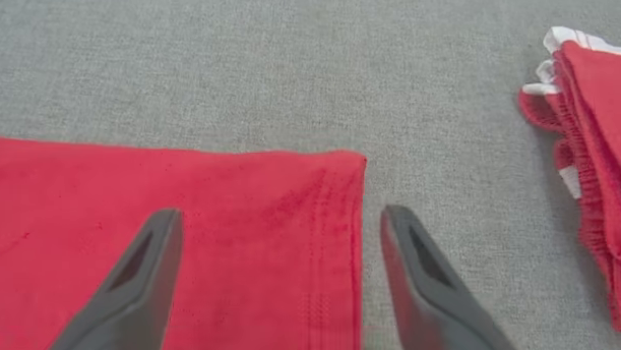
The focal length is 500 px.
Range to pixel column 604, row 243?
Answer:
~0.206 m.
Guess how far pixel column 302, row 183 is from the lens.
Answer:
~0.232 m.
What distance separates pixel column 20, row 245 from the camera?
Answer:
~0.205 m.
